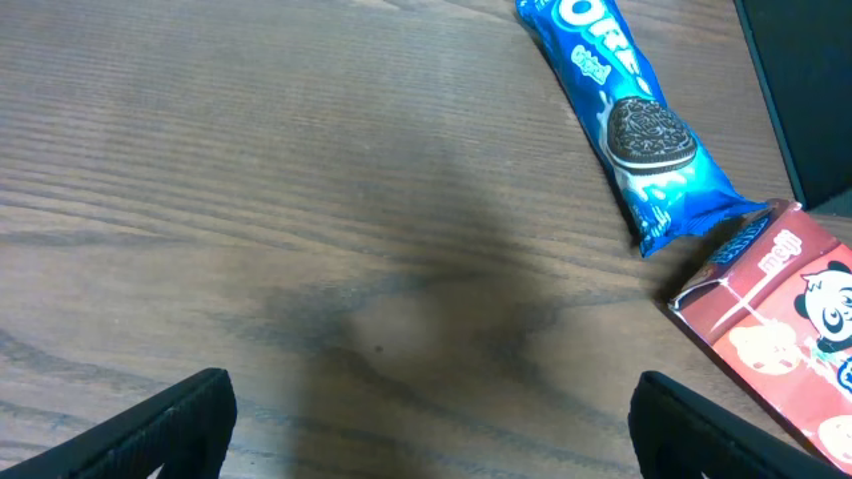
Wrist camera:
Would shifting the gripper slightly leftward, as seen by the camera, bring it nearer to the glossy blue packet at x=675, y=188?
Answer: No.
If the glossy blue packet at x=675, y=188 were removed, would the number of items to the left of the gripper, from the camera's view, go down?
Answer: No.
